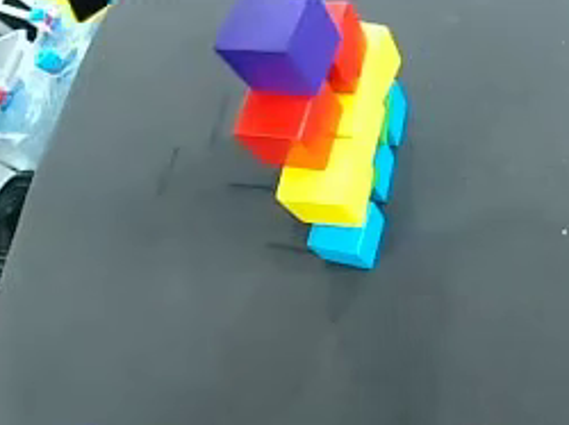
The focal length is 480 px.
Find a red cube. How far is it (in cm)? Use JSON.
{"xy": [281, 128], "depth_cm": 17.2}
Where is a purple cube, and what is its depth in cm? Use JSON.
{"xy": [281, 32], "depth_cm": 14.4}
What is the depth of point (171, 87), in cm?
37.5
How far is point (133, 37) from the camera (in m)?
0.42
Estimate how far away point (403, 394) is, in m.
0.24
